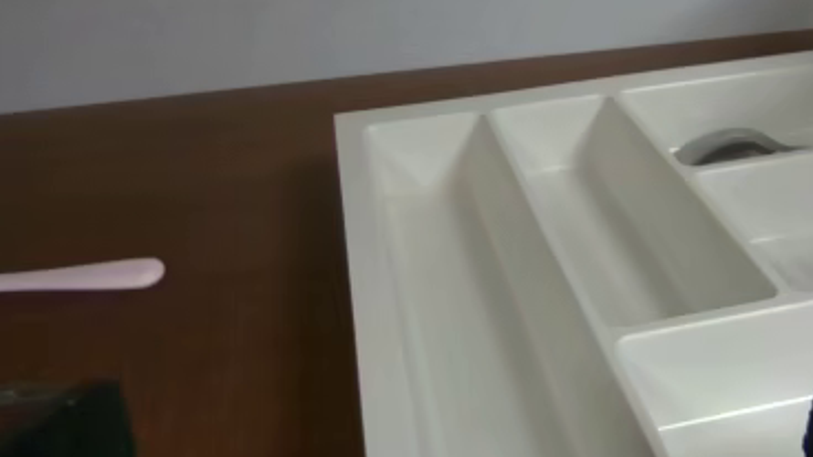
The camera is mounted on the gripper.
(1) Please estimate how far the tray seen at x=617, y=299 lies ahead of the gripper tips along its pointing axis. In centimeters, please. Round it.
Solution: 22 cm
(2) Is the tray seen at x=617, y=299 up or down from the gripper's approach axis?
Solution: down
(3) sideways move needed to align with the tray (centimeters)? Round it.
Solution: 7 cm right
